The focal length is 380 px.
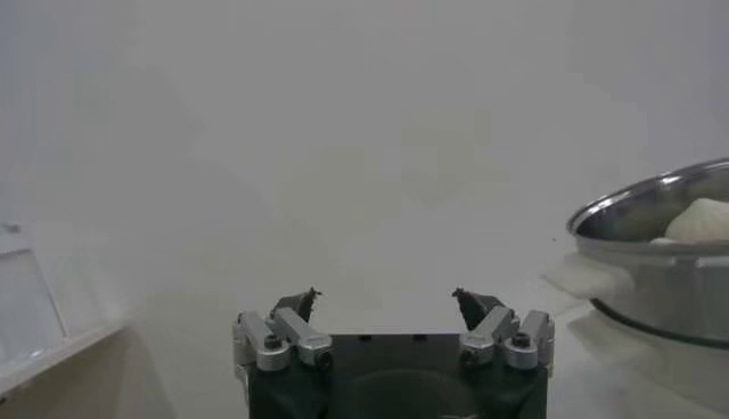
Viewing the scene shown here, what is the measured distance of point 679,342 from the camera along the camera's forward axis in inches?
10.06

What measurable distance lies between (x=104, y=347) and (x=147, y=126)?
398 mm

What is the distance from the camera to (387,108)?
62.2cm

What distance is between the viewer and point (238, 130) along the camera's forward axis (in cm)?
61.9

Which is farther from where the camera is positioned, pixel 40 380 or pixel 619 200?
pixel 40 380

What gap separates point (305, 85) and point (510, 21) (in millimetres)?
351

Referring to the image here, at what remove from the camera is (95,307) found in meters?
0.649

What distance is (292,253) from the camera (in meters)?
0.649

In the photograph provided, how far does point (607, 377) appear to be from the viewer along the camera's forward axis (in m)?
0.474

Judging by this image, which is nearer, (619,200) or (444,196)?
(619,200)

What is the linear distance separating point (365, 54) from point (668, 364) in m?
0.548

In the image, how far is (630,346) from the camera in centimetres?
28.2

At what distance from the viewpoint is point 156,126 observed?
614mm

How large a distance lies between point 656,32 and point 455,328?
0.600 m

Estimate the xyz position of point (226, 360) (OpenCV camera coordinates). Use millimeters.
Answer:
(-252, 268, 669)

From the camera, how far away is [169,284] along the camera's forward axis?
648 millimetres

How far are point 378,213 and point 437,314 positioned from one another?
21.3cm

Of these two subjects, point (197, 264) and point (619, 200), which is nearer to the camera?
point (619, 200)

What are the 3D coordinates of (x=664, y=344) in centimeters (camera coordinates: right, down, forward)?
(21.3, 9.5, 26.5)

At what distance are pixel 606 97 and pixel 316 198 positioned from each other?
51.9 centimetres

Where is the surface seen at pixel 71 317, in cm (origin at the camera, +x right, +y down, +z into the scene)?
(-51.6, 18.5, 64.8)
